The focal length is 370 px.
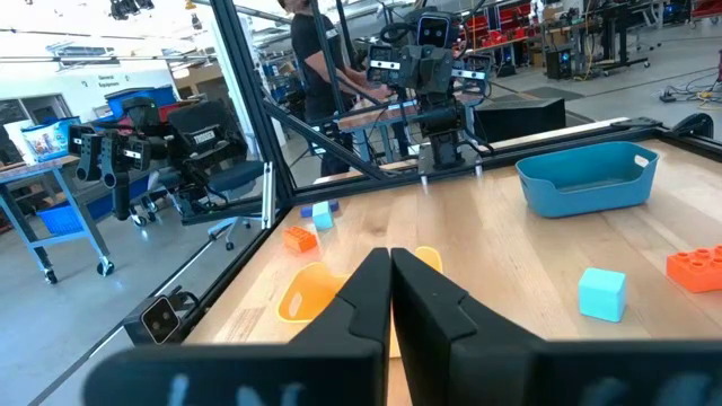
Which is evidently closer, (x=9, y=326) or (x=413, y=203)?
(x=413, y=203)

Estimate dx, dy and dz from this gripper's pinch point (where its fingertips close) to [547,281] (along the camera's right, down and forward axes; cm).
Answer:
(17.9, 6.5, 25.4)

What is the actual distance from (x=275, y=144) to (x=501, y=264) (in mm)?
529

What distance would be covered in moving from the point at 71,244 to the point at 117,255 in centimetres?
117.7

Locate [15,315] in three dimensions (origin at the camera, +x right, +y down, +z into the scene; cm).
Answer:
(-250.0, 84.7, 260.9)

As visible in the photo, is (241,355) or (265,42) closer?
(241,355)

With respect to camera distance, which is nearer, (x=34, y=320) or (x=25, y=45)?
(x=34, y=320)

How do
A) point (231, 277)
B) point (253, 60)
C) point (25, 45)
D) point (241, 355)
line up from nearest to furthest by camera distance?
point (241, 355) → point (231, 277) → point (253, 60) → point (25, 45)

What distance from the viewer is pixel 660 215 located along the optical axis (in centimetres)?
41.9

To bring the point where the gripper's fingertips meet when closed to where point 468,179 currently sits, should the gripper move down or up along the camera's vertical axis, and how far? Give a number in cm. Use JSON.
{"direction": "up", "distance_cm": 5.5}

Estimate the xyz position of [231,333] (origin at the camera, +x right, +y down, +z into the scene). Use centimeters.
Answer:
(-14.6, 15.4, 41.5)

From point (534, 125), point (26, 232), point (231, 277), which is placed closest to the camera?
point (231, 277)

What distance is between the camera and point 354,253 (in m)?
0.53

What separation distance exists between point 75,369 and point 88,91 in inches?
155.63

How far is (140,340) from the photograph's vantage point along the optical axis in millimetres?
406

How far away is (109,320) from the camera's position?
7.308 ft

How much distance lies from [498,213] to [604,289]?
0.24 m

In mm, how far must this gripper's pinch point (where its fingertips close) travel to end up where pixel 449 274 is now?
330

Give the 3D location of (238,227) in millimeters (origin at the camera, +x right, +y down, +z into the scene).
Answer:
(-1055, 247, 3169)

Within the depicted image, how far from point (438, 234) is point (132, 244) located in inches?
149.71

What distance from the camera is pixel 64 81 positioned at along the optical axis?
436.5 cm

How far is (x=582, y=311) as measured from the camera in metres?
0.31

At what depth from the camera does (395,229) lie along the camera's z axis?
56.7 centimetres

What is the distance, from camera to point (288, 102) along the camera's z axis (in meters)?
2.02

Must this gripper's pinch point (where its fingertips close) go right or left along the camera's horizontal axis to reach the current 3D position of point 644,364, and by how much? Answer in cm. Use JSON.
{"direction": "right", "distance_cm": 1.6}

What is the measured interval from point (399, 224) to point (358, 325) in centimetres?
51.9

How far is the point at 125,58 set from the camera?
15.064 feet
